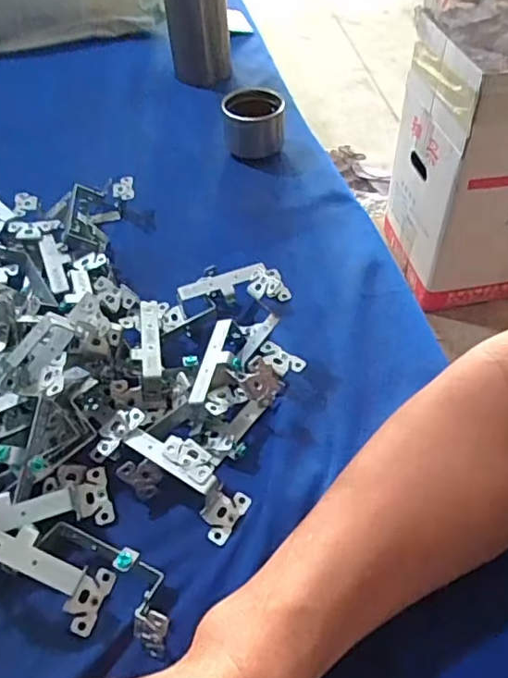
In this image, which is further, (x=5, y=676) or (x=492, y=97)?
(x=492, y=97)

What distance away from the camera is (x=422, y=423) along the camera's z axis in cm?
31.2

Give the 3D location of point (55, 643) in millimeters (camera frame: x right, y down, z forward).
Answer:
(-103, 158, 311)

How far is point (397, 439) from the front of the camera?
1.031 feet

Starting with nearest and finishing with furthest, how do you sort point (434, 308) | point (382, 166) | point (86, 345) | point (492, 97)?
point (86, 345) → point (492, 97) → point (434, 308) → point (382, 166)

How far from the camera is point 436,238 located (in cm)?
110.1

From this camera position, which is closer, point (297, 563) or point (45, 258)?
point (297, 563)

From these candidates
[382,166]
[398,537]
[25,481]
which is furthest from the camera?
[382,166]

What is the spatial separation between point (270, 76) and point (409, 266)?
2.214 ft

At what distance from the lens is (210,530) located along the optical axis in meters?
0.344

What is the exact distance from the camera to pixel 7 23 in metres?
0.745

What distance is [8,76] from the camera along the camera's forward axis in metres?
0.708

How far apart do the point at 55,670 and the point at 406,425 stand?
0.221 meters

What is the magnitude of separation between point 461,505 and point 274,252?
0.262m

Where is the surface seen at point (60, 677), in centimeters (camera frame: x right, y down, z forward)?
(-9.7, 17.0, 30.1)

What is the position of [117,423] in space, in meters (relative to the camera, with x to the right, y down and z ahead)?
(-0.083, 0.051, 0.354)

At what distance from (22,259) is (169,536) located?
0.809ft

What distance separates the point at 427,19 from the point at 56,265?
33.80 inches

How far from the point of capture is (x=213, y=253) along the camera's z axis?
0.494 meters

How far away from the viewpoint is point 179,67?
2.287 ft

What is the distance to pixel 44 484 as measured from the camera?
34.1 centimetres

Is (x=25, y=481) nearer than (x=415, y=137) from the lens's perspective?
Yes

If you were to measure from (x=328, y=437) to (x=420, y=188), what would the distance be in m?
0.870
